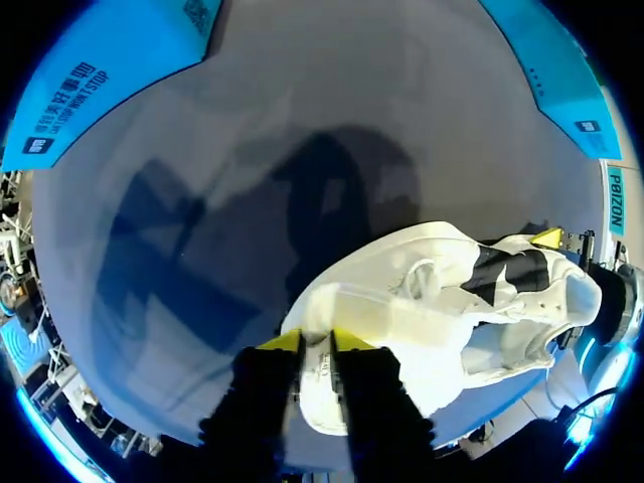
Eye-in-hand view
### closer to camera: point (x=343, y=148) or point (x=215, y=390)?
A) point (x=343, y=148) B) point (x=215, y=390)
A)

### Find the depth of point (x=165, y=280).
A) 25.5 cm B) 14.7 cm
B)

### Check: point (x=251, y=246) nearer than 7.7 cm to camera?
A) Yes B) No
B)

